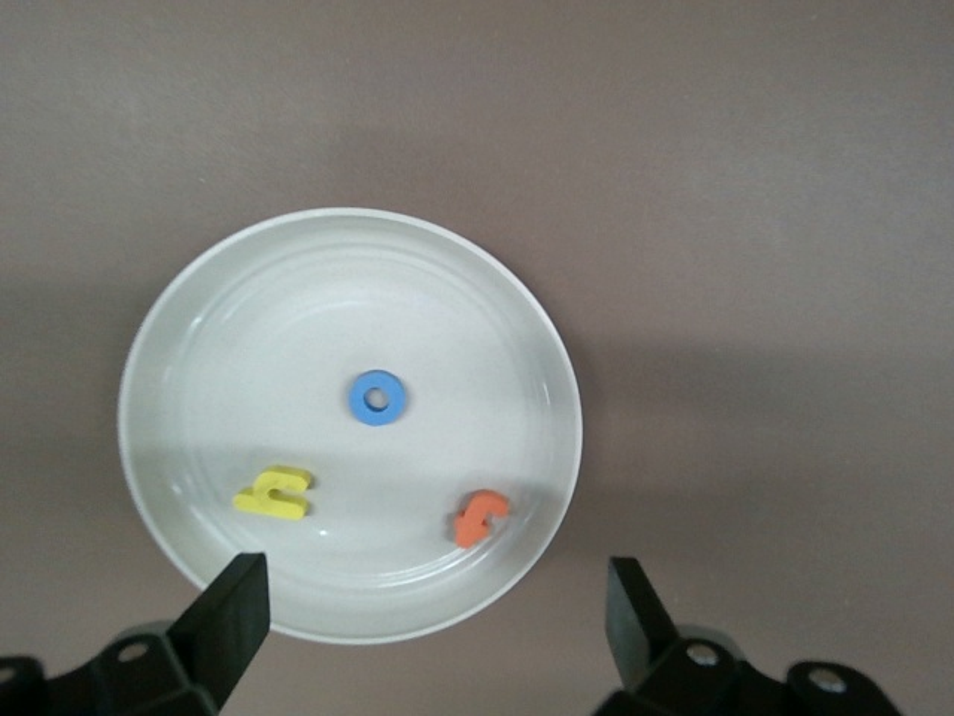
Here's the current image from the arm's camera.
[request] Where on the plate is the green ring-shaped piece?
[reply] The ring-shaped piece is blue, not green, and it's near the middle of the plate.
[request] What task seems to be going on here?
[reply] The gripper seems to be picking up small letter-shaped pieces from a plate or placing them on it.
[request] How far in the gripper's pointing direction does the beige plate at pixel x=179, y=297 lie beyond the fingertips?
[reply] 8.2 centimetres
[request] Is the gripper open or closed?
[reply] The gripper is open, with its two fingers held wide apart.
